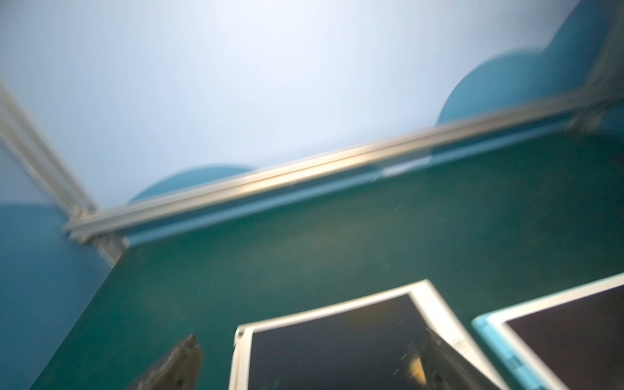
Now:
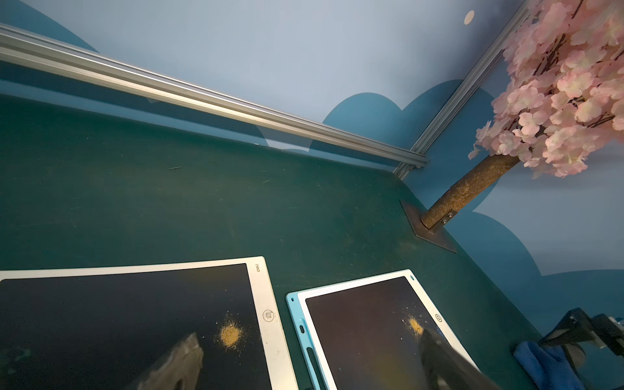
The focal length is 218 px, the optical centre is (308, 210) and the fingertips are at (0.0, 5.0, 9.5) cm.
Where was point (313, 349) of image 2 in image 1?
[547, 386]
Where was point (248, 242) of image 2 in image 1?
[405, 270]
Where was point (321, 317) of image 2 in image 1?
[536, 344]
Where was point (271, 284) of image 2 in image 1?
[450, 309]
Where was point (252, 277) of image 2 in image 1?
[422, 305]
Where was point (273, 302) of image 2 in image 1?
[460, 329]
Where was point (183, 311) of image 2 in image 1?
[368, 347]
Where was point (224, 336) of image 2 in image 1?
[415, 372]
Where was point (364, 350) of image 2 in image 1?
out of view
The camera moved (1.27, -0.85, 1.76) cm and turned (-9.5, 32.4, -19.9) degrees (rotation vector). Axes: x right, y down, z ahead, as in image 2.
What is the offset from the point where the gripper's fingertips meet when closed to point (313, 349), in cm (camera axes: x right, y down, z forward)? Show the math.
Same point in image 1: (547, 386)
Lens distortion: small, but non-square pixels can throw off triangulation
Depth by eye ≈ 25.0 cm
Right of the camera ≈ 0.5 cm
Down from the camera ≈ 14.8 cm
Offset = (right, down, depth) - fingertips = (0.5, 14.8, 25.0) - (0.0, 5.0, 9.5) = (0.5, 9.8, 15.5) cm
Between the fingers? no
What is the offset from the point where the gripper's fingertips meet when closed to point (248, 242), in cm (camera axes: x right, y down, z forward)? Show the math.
Same point in image 1: (405, 270)
Lens distortion: small, but non-square pixels can throw off triangulation
Depth by eye ≈ 30.4 cm
Right of the camera ≈ -8.3 cm
Down from the camera ≈ 4.1 cm
Offset = (right, down, depth) - fingertips = (-8.3, 4.1, 30.4) - (0.0, 5.0, 9.5) = (-8.3, -0.9, 20.9) cm
Between the fingers? no
